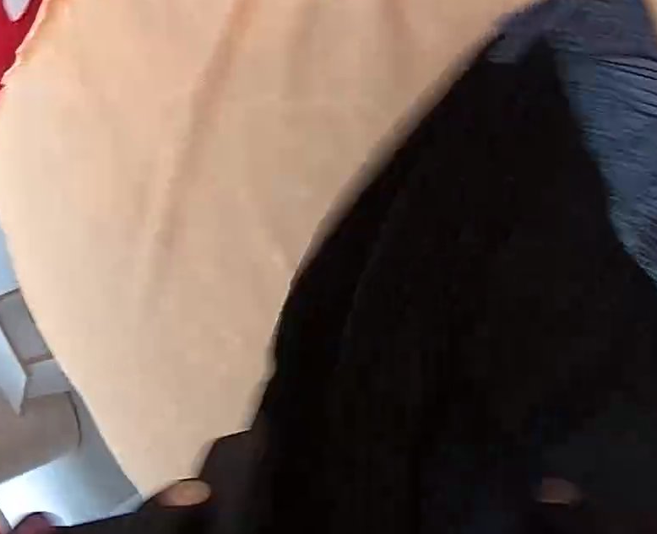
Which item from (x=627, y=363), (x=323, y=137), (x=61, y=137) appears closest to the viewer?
(x=627, y=363)

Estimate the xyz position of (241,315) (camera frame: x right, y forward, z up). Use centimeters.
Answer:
(-4.7, 27.5, -2.6)

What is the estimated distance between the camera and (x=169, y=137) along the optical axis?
0.890 feet

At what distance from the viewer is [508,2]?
180 mm

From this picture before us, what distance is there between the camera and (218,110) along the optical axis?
253 mm

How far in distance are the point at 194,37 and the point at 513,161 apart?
0.18 m

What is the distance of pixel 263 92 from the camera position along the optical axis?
240mm

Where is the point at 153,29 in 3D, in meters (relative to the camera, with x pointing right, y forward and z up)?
(-0.102, 0.264, 0.135)

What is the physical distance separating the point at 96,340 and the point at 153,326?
74 millimetres

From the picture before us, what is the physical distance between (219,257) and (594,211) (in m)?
0.19

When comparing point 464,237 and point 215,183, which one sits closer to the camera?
point 464,237

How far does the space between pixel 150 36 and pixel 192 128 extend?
0.07m

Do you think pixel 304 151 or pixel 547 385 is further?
pixel 304 151

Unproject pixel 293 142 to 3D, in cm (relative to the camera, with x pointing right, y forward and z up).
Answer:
(-1.7, 23.8, 5.8)

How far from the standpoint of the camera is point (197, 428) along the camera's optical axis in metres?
0.31

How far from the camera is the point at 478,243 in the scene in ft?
0.55

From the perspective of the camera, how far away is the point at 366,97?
217 mm

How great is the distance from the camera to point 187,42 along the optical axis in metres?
0.25

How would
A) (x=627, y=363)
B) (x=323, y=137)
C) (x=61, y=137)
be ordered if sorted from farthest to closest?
1. (x=61, y=137)
2. (x=323, y=137)
3. (x=627, y=363)

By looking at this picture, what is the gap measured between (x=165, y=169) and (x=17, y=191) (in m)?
0.18

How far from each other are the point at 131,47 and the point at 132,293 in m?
0.15

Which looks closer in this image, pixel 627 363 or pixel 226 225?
pixel 627 363

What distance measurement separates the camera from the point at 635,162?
0.474 ft
